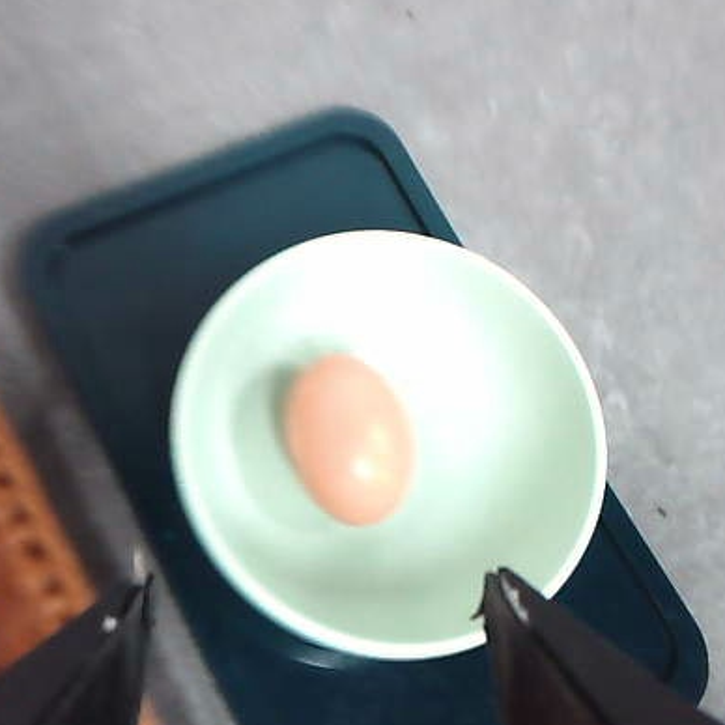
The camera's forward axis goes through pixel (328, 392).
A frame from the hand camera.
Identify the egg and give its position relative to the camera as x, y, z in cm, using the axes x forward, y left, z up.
(31.6, -0.7, -1.5)
